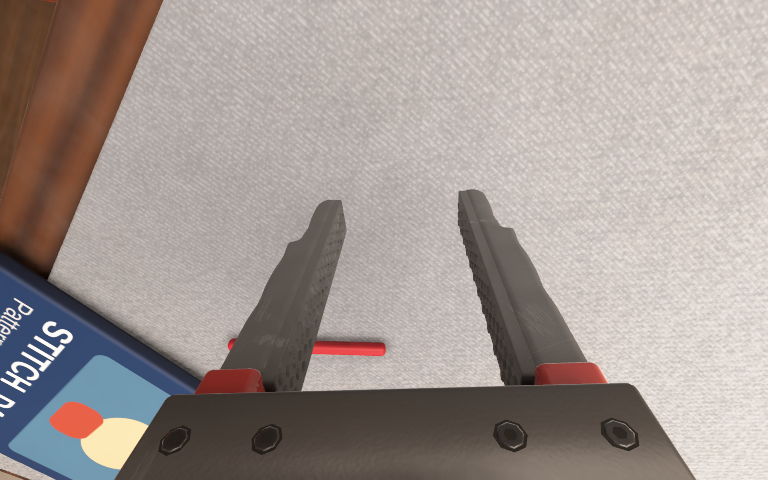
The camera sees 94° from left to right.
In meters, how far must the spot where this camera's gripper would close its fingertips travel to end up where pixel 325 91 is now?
0.09

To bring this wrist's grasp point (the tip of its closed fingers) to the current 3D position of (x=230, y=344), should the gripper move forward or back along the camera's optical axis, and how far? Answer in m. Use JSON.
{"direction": "forward", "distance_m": 0.126}

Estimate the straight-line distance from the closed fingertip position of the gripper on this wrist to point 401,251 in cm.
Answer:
8.7

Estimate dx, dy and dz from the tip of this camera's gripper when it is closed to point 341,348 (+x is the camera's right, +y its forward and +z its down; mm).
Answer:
(-42, 122, 100)

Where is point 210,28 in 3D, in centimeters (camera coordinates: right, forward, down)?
(-9.1, 19.0, -11.1)

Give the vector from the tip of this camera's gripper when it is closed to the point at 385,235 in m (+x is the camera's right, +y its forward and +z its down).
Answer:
(-0.007, 0.079, 0.010)

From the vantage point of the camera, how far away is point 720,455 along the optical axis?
349mm

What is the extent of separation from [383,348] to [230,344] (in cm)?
12.4

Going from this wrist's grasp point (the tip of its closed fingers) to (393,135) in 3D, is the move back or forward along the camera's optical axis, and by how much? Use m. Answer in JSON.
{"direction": "forward", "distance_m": 0.046}

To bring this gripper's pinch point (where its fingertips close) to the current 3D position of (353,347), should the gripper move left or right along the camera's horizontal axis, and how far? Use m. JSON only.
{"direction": "left", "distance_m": 0.032}

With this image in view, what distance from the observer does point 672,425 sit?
330mm

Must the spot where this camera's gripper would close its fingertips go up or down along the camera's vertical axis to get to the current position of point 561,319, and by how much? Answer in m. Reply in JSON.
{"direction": "down", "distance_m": 0.032}

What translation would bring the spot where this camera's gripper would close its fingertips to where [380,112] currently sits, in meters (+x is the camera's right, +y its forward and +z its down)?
(-0.010, 0.039, -0.060)

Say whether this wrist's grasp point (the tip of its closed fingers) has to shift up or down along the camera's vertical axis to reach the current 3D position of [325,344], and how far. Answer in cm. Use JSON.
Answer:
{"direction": "down", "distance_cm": 9.7}

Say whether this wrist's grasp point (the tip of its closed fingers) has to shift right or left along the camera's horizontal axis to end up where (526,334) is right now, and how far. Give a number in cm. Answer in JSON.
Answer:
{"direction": "right", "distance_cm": 2.5}

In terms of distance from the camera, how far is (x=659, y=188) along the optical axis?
0.726ft

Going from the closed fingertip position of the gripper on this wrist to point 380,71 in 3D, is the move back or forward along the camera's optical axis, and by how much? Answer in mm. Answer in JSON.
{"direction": "forward", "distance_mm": 29}

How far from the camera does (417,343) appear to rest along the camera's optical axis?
29.5cm
